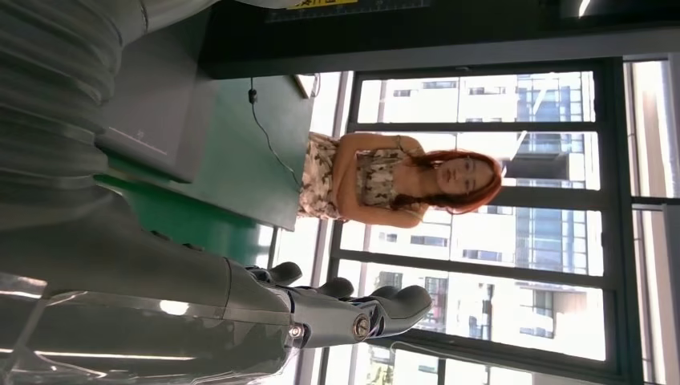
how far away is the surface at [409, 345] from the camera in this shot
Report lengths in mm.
2755 millimetres
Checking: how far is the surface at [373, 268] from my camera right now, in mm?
3169 millimetres
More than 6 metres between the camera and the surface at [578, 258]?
no
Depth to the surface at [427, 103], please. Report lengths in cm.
337.5 centimetres
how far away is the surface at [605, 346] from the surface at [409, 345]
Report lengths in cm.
135.2 centimetres
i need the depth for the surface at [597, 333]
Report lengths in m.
2.431 metres
